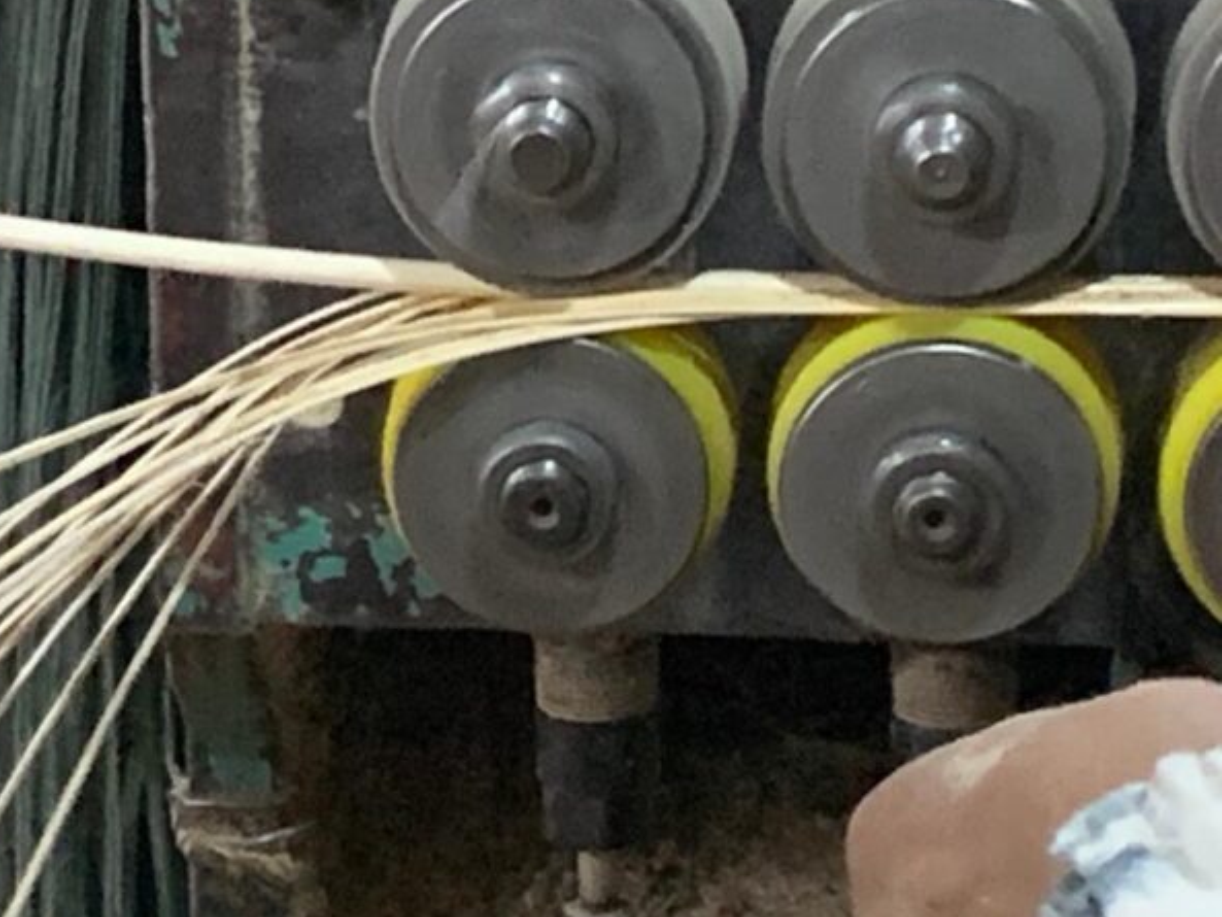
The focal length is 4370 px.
At what distance from the camera does the yellow rimmed roller @ (x=565, y=477) appear? No need to be exact. Answer in a sentence. Judging by eye, the yellow rimmed roller @ (x=565, y=477) is 94 centimetres from the camera.
At what distance from the camera does the metal roller @ (x=948, y=110) appear? No need to be exact. Answer in a sentence. Judging by eye, the metal roller @ (x=948, y=110) is 89 centimetres from the camera.
At what distance from the camera does the surface at (x=1033, y=180) appear? No need to be exact. Answer in a sentence. Judging by eye, the surface at (x=1033, y=180) is 90 centimetres from the camera.
